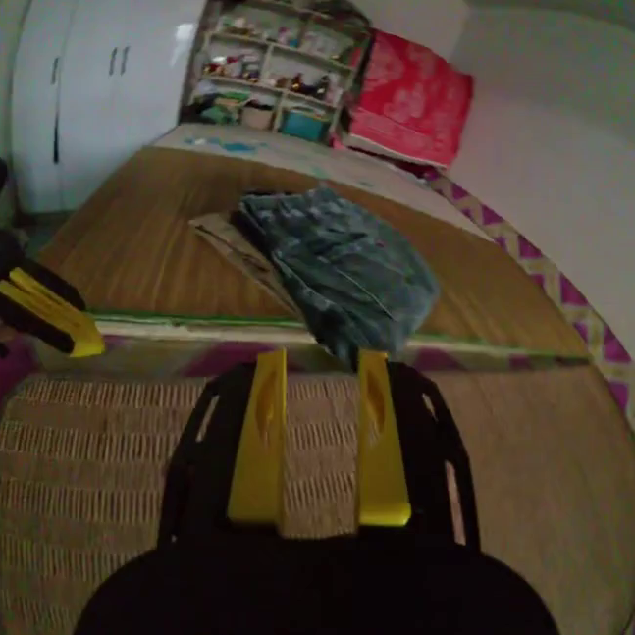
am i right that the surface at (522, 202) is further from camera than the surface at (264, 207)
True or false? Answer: True
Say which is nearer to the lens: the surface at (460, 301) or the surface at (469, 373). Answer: surface at (469, 373)
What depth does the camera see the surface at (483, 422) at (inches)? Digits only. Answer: 19.5
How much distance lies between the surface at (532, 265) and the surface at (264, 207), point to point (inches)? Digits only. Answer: 69.6
